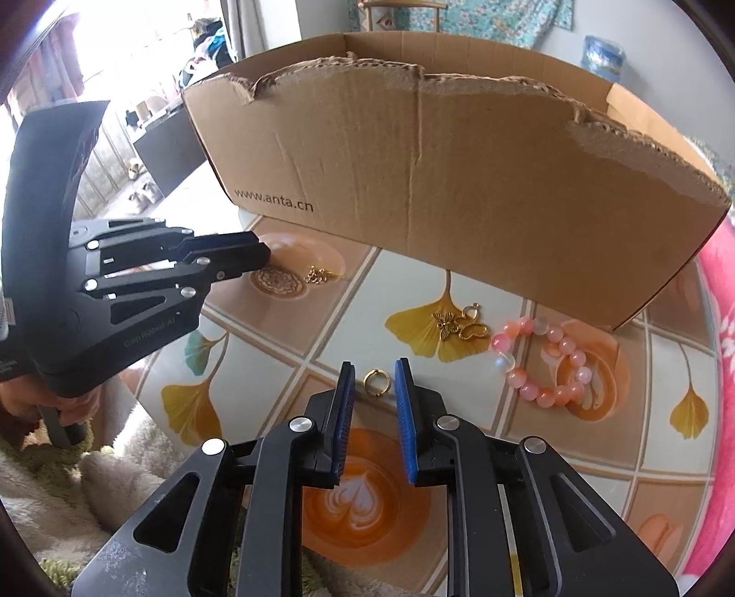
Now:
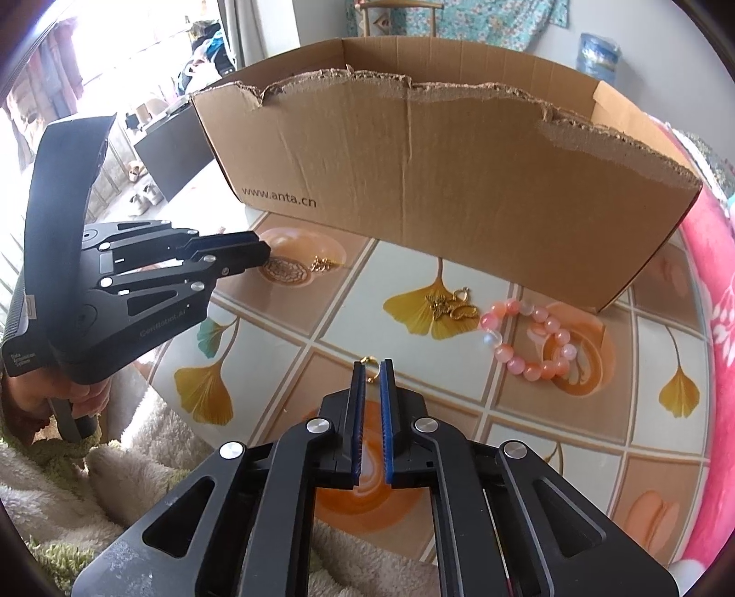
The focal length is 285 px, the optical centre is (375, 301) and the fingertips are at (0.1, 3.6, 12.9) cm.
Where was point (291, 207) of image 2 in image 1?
[286, 211]
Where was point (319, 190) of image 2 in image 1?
[316, 193]
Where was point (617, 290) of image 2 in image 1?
[637, 307]
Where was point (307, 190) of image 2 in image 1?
[303, 193]
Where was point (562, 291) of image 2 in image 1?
[577, 309]
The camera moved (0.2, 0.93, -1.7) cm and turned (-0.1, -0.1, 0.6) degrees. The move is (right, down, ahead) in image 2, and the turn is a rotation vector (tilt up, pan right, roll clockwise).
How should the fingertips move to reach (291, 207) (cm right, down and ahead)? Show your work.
Same point in image 1: (286, 211)
Lens distortion: small
Corrected for the turn = (286, 211) rotated by (0.1, 0.1, -0.6) degrees = (286, 211)
Shift in x = 286 - 291 = -5 px, too small to triangulate
Estimated depth ≈ 19.7 cm
Right of the camera ≈ -6.3 cm
Down from the camera ≈ -7.0 cm
From the fingertips = (right, down, depth) - fingertips = (-6.3, -7.0, 19.7) - (0.1, 3.6, 12.9) = (-6.4, -10.6, 6.8) cm
Between the fingers? no
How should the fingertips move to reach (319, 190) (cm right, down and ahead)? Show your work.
Same point in image 1: (316, 193)
Lens distortion: small
Corrected for the turn = (316, 193) rotated by (0.1, 0.1, -0.6) degrees = (315, 193)
Shift in x = 315 - 319 = -4 px, too small to triangulate
Estimated depth ≈ 16.9 cm
Right of the camera ≈ -3.6 cm
Down from the camera ≈ -7.1 cm
From the fingertips = (right, down, depth) - fingertips = (-3.6, -7.1, 16.9) - (0.1, 3.6, 12.9) = (-3.7, -10.7, 4.0) cm
Between the fingers? no
